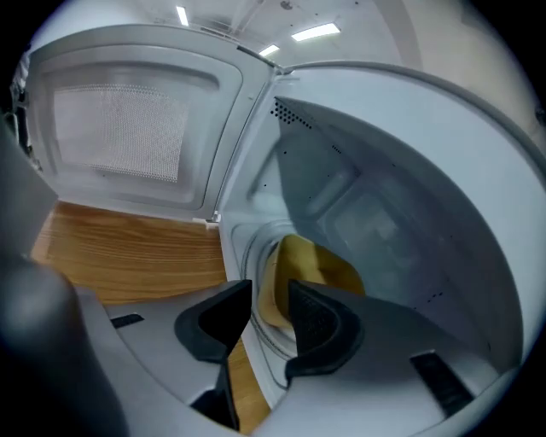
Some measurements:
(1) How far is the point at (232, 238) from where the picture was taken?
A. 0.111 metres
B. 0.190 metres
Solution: B
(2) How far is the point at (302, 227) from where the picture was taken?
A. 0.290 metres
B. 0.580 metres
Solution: A
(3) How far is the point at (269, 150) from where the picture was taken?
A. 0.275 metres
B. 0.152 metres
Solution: B
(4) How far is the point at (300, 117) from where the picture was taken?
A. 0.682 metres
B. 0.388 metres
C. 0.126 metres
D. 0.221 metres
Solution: C
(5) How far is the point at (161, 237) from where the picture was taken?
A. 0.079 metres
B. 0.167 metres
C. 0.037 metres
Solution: B
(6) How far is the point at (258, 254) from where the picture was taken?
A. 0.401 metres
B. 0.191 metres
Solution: B
